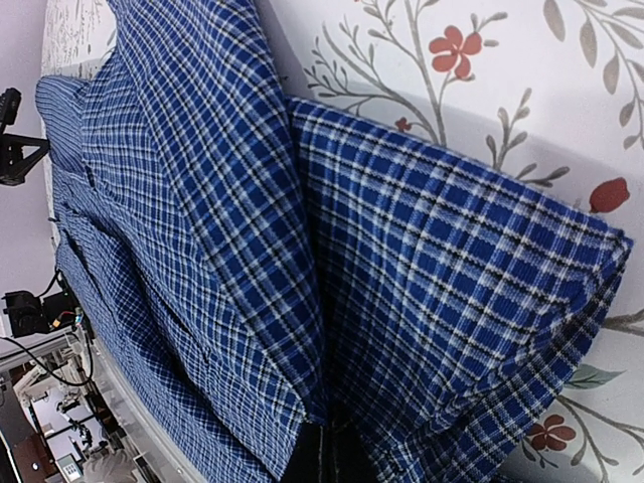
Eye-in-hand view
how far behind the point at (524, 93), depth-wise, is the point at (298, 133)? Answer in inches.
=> ~1.1 inches
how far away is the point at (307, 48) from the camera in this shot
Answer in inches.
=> ~3.7 inches
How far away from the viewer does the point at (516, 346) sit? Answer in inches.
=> ~2.4 inches
